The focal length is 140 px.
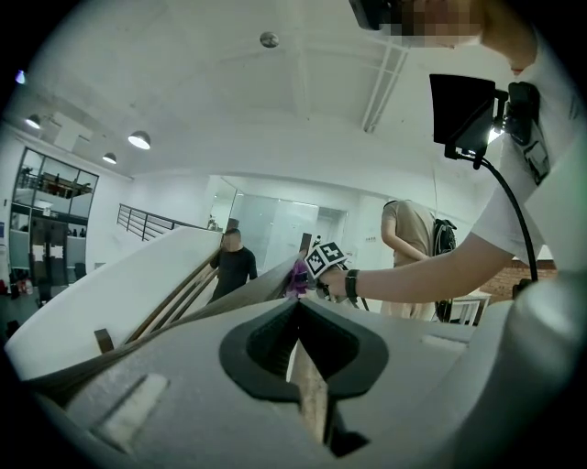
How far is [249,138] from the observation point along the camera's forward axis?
2.319m

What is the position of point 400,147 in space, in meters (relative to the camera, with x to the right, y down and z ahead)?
(1.934, -1.508, 1.946)

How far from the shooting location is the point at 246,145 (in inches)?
91.18

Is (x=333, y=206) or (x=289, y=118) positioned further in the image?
(x=333, y=206)

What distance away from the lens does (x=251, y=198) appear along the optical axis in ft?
14.058

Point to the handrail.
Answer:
(252, 293)

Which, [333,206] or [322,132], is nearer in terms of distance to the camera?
[322,132]

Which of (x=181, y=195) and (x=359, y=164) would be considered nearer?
(x=359, y=164)

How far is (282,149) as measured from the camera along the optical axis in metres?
2.212

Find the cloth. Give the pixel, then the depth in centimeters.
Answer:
(299, 273), 48.7 centimeters

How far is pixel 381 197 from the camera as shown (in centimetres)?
199.3

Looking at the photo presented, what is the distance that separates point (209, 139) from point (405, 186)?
399.2cm

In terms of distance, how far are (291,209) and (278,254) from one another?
1396 millimetres

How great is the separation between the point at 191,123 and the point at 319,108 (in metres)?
3.122

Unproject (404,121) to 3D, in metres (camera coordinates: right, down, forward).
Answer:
(1.844, -1.841, 1.595)

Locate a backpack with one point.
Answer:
(444, 239)

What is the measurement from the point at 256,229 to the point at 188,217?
6.438ft

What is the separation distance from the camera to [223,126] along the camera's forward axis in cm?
243.7

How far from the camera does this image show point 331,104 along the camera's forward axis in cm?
189.2

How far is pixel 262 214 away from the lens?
13.807ft
